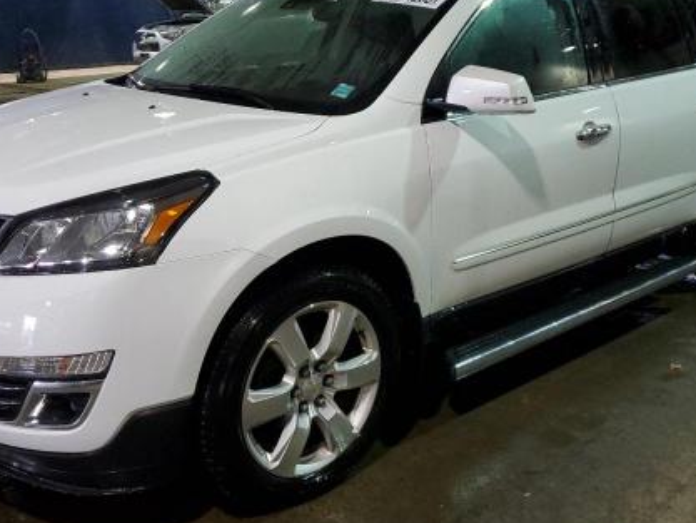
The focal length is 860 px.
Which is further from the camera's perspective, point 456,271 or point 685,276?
point 685,276

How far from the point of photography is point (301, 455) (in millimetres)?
2619

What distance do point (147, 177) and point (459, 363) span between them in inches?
49.0

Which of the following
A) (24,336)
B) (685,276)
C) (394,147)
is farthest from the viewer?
(685,276)

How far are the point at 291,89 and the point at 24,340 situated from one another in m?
1.25

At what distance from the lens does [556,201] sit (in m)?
3.18

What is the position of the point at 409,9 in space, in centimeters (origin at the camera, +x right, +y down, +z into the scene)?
(22, -89, 299)

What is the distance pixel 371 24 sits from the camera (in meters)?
3.06

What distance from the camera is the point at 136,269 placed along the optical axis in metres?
2.11

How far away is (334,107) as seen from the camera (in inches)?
105

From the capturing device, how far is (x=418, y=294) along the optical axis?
2.80 meters

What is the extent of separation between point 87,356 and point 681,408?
225cm

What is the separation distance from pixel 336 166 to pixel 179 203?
1.67 ft

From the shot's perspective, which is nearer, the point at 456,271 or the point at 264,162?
the point at 264,162

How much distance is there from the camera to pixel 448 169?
2.76 m

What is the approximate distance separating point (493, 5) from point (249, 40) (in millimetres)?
979

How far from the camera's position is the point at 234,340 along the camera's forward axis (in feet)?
7.55

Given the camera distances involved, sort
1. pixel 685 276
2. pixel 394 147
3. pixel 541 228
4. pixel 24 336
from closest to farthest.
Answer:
1. pixel 24 336
2. pixel 394 147
3. pixel 541 228
4. pixel 685 276

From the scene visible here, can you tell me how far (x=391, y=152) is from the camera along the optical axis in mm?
2621

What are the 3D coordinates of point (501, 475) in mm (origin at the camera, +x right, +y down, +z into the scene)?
(494, 687, 2824)

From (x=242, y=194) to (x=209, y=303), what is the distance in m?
0.31

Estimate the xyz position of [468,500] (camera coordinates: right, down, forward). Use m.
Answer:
(0.37, 0.73, 2.69)

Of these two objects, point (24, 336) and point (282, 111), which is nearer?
point (24, 336)
